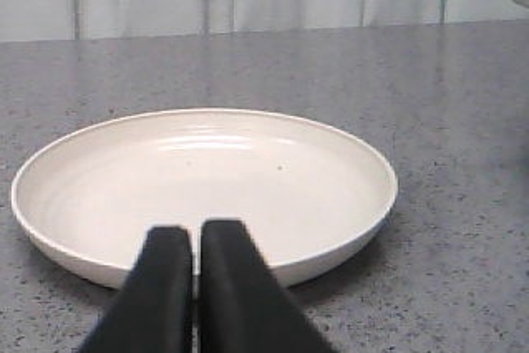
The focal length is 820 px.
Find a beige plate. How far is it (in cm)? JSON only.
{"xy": [312, 193], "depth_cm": 45.3}
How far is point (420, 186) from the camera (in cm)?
47.5
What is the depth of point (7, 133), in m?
0.576
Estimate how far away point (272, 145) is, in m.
0.503
